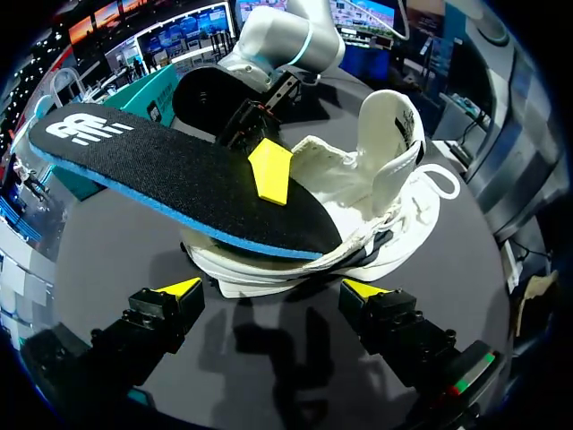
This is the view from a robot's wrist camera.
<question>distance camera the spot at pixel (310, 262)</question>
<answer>12.5 centimeters from the camera.</answer>
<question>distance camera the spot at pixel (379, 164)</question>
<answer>13.6 centimeters from the camera.</answer>
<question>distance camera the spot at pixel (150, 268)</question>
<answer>20.5 centimeters from the camera.</answer>
